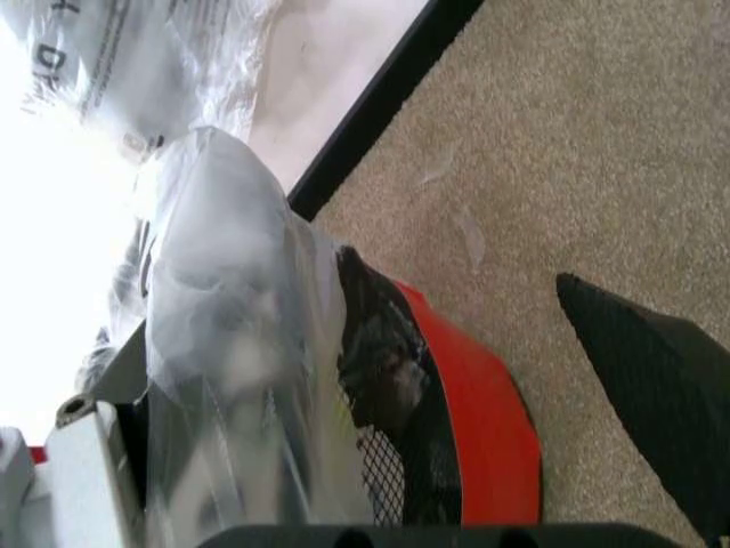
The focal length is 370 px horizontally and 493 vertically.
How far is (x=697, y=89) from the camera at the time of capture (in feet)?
0.88

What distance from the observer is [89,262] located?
1.583 feet

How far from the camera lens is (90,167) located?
32.5 cm

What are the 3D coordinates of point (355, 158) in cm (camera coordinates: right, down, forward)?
(-0.6, -11.9, 49.5)

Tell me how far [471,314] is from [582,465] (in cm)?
12.8

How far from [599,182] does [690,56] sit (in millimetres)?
88

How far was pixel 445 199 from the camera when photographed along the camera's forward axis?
1.312 feet

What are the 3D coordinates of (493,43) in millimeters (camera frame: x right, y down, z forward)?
(142, -186, 391)

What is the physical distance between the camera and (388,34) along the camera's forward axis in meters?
0.41

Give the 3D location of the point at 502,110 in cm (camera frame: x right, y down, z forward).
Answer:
(14.4, -12.7, 37.2)

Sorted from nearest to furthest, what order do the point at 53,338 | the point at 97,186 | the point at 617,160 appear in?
the point at 617,160, the point at 97,186, the point at 53,338

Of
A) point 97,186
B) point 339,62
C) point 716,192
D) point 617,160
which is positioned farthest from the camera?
point 339,62

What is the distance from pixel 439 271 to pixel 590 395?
0.16 meters

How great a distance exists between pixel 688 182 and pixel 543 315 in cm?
12.1

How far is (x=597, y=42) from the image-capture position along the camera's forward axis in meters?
0.32

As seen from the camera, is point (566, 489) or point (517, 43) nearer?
point (566, 489)

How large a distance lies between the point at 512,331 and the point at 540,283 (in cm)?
3.9

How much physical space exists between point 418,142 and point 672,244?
0.26 metres

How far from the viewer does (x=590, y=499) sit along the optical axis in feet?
0.85

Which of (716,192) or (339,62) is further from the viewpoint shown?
(339,62)

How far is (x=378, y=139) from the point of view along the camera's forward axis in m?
0.48

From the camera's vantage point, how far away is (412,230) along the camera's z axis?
421 mm

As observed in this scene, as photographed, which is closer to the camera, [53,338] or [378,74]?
[378,74]
